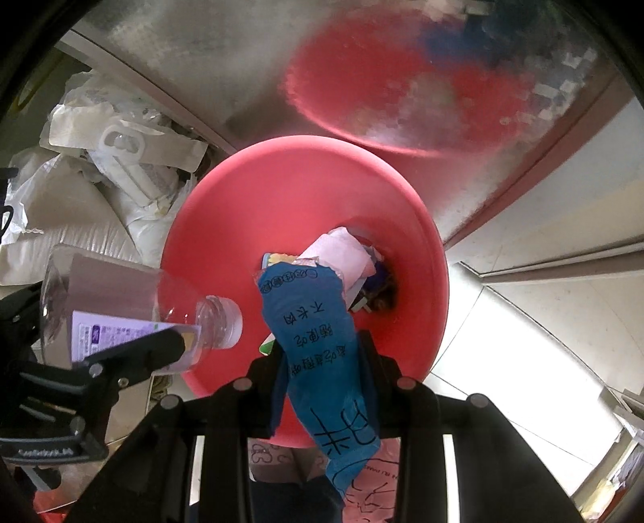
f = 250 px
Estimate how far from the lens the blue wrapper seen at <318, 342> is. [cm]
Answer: 9.8 cm or so.
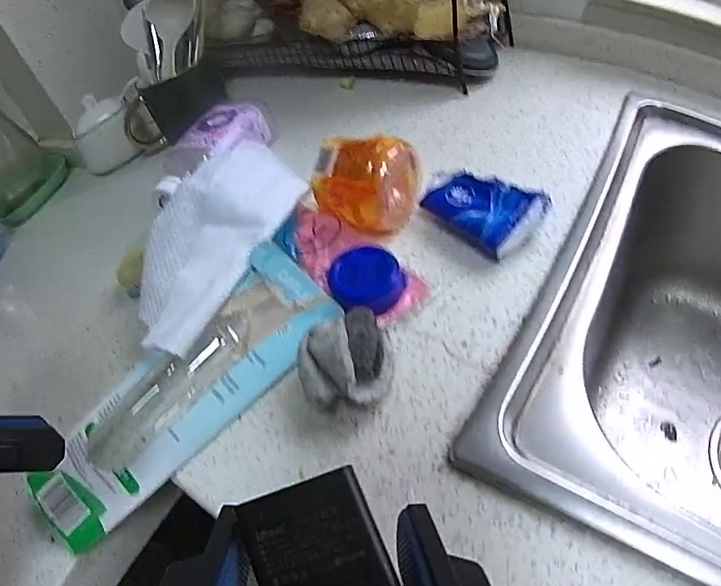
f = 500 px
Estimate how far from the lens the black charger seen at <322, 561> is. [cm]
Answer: 9.5 cm or so.
